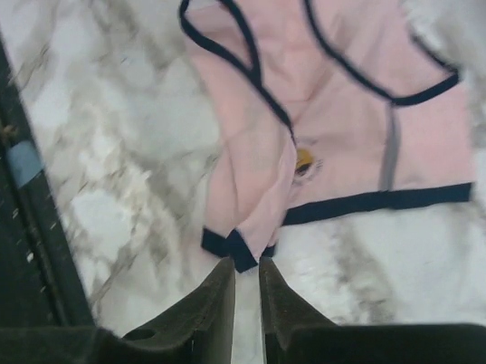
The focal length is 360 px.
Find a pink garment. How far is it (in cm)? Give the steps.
Position in the image: (343, 118)
Opposite edges: (220, 134), (466, 111)
Span in the image = sqrt((466 - 220)^2 + (134 - 111)^2) = 247 px
Physical span ≈ 20.3 cm
Distance = focal length * physical span / span in the image = 360 * 20.3 / 247 = 29.6 cm
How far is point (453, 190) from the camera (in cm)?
28.4
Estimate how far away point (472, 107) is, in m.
0.291
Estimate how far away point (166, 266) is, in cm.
27.1
